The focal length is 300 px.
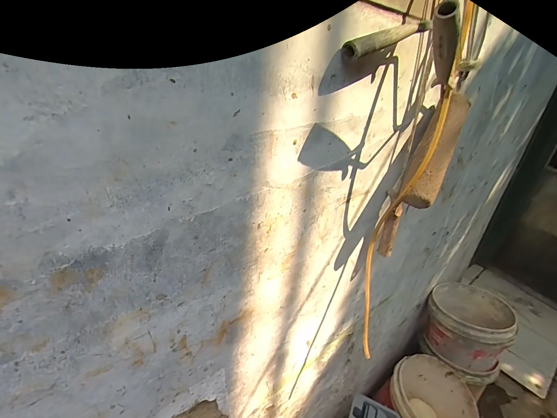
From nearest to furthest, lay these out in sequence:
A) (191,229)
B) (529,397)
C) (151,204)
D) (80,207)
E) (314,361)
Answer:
1. (80,207)
2. (151,204)
3. (191,229)
4. (314,361)
5. (529,397)

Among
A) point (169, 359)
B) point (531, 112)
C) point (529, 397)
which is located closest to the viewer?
point (169, 359)

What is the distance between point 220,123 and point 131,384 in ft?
1.19

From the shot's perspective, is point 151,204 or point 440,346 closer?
point 151,204

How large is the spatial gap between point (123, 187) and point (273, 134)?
7.19 inches

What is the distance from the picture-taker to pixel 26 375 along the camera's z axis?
0.988ft

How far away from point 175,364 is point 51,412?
149mm

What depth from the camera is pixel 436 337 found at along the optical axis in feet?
4.57

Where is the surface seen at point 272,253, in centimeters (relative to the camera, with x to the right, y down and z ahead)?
(-1.0, 7.1, 48.3)

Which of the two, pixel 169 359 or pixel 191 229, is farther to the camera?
pixel 169 359

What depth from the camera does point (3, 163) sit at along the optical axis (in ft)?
0.72

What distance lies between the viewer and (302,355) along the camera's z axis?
74.8cm

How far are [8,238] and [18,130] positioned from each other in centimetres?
8.8

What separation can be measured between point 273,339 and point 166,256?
35.9 centimetres

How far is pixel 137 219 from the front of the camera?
306mm

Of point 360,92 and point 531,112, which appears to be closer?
point 360,92

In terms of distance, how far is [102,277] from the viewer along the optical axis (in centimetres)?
30.8

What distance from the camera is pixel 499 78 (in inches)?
34.07

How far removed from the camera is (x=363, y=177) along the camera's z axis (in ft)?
1.87

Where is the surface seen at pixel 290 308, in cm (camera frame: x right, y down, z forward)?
(2.4, 20.0, 60.5)

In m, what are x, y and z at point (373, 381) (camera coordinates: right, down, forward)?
(0.440, 0.798, 1.394)

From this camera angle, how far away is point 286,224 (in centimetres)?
47.5

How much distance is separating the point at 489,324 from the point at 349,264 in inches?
48.51
